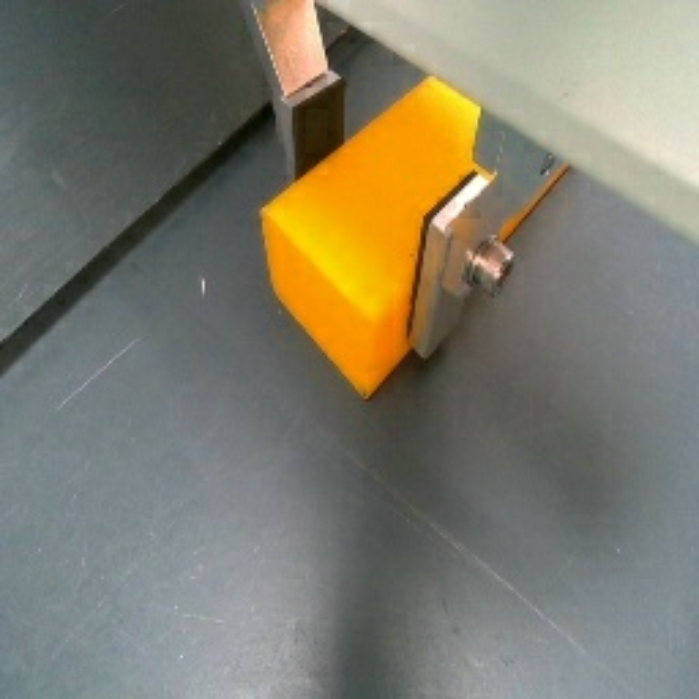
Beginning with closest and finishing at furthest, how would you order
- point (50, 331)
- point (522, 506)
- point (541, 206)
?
point (522, 506), point (50, 331), point (541, 206)

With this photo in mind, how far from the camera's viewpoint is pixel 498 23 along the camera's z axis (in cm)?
6.6

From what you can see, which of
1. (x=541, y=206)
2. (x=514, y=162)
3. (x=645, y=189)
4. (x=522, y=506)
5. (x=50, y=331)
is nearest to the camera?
(x=645, y=189)

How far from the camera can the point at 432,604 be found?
11.3 cm

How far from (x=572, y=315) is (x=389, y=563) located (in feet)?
0.314

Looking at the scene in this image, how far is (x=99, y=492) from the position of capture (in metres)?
0.127

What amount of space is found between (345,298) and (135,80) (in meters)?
0.115

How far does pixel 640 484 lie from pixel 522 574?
0.144 feet

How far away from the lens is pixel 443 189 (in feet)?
0.455

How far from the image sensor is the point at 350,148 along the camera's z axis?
0.149 meters

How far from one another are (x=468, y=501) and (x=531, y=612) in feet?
0.087

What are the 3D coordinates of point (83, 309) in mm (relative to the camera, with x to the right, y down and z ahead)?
(-96, -12, 158)

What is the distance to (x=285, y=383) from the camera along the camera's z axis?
143 mm

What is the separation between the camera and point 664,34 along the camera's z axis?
54 mm

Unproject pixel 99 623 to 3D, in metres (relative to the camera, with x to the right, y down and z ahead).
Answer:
(-0.064, 0.054, 0.112)

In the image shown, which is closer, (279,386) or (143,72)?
(279,386)

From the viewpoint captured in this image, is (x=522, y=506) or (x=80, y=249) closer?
(x=522, y=506)

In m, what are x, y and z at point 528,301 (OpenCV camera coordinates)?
(0.069, -0.014, 0.157)

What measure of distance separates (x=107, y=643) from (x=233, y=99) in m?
0.162

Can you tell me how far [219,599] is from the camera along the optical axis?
11.4 cm

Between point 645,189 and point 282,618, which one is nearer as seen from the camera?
point 645,189

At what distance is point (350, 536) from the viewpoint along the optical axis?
121mm

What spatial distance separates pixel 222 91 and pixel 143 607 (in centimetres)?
15.5
